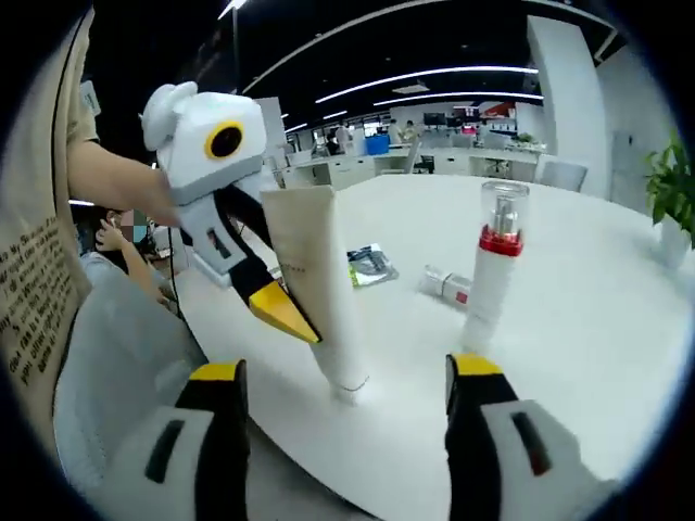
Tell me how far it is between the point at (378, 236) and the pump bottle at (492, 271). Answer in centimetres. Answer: The point at (378, 236) and the pump bottle at (492, 271) sit about 36.2 cm from each other.
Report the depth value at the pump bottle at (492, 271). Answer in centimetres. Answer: The range from the camera to the pump bottle at (492, 271) is 15.3 cm.
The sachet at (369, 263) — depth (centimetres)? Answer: The sachet at (369, 263) appears at a camera distance of 40.4 cm.
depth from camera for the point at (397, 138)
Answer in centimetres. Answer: The camera is separated from the point at (397, 138) by 513.2 cm.
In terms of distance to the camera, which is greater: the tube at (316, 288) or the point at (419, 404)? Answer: As for the tube at (316, 288) and the point at (419, 404), the farther away is the point at (419, 404).
